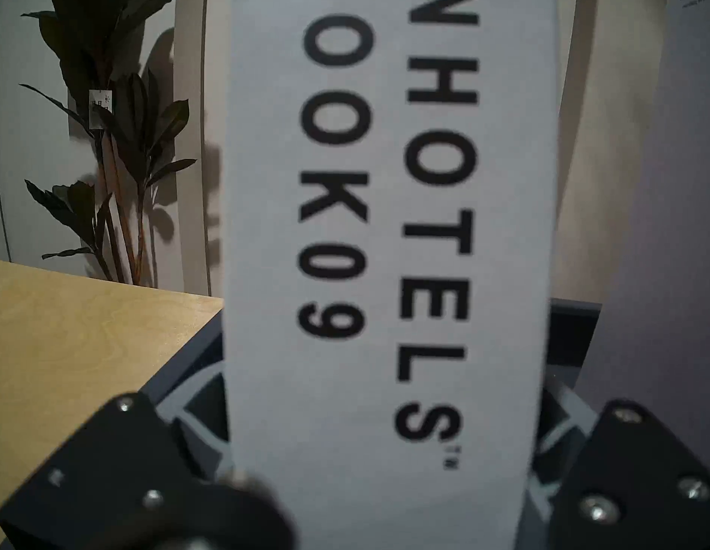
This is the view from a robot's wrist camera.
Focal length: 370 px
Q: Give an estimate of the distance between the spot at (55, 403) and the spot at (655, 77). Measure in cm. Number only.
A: 179.5
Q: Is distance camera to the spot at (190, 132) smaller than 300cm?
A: yes
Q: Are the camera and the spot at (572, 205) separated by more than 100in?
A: no
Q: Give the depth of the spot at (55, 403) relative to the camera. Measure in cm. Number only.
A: 28.9
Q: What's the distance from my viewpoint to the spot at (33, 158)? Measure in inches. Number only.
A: 61.1
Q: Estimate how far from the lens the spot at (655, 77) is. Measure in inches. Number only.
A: 42.9
